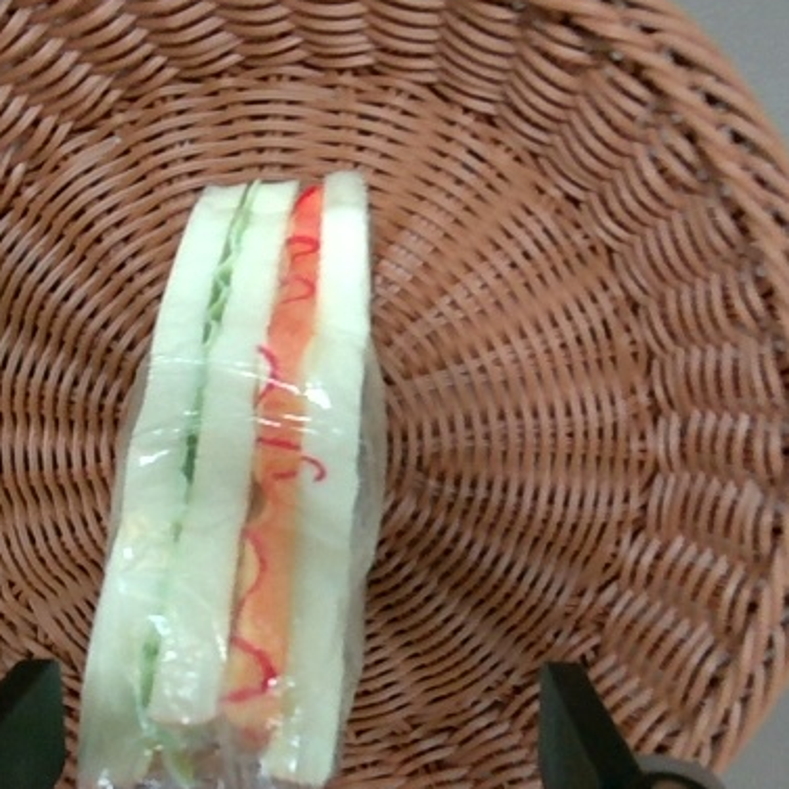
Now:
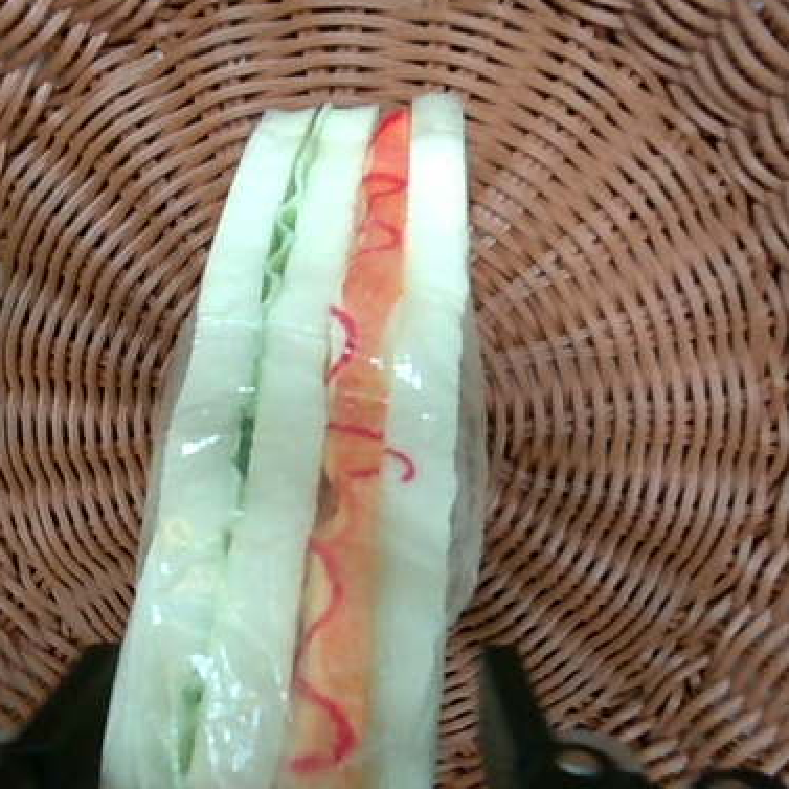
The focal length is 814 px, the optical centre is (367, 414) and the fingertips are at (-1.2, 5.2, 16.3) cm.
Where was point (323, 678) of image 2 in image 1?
[252, 631]
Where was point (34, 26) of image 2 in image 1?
[12, 119]
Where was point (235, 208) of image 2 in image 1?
[181, 268]
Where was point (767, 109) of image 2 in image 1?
[611, 179]
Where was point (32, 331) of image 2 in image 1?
[10, 373]
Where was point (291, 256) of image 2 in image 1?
[227, 306]
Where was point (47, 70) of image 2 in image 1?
[21, 153]
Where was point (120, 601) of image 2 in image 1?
[89, 607]
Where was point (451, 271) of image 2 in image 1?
[353, 315]
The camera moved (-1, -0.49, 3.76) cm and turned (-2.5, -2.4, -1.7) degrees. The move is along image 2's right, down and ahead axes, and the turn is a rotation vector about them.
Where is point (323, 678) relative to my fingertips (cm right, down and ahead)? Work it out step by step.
Same point in image 1: (252, 631)
Lens distortion: small
Corrected for the turn = (252, 631) rotated by (2.5, 2.4, 1.7) degrees = (282, 589)
Disparity in y = 589 − 678 = -89 px
Pixels from centre = 589 − 414 = 175 px
Depth = (focal length × move down − pixels from centre × move ahead) ÷ disparity = (814 × (-0.49) − 175 × 3.76) ÷ (-89) = (-398.86 − 658) ÷ (-89) = -1056.86 ÷ (-89) = 11.9 cm
Right of the camera = (x − centre x) × depth ÷ focal length = (323 − 367) × 11.9 ÷ 814 = -0.6 cm
Down from the camera = (y − centre y) × depth ÷ focal length = (678 − 414) × 11.9 ÷ 814 = 3.9 cm
From the fingertips = (right, down, depth) − fingertips = (-0.6, 3.9, 11.9) − (-1.2, 5.2, 16.3) = (0.6, -1.3, -4.4) cm
If I closed now, would that point be between the fingertips? no
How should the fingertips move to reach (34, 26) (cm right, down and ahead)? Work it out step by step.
Same point in image 1: (12, 119)
Lens distortion: small
Corrected for the turn = (12, 119) rotated by (2.5, 2.4, 1.7) degrees = (56, 74)
Disparity in y = 74 − 26 = 48 px
Pixels from centre = 74 − 414 = -340 px
Depth = (focal length × move down − pixels from centre × move ahead) ÷ disparity = (814 × (-0.49) − (-340) × 3.76) ÷ 48 = (-398.86 − (-1278.4)) ÷ 48 = 879.54 ÷ 48 = 18.3 cm
Right of the camera = (x − centre x) × depth ÷ focal length = (34 − 367) × 18.3 ÷ 814 = -7.5 cm
Down from the camera = (y − centre y) × depth ÷ focal length = (26 − 414) × 18.3 ÷ 814 = -8.7 cm
From the fingertips = (right, down, depth) − fingertips = (-7.5, -8.7, 18.3) − (-1.2, 5.2, 16.3) = (-6.3, -13.9, 2.0) cm
If I closed now, would that point be between the fingertips? no
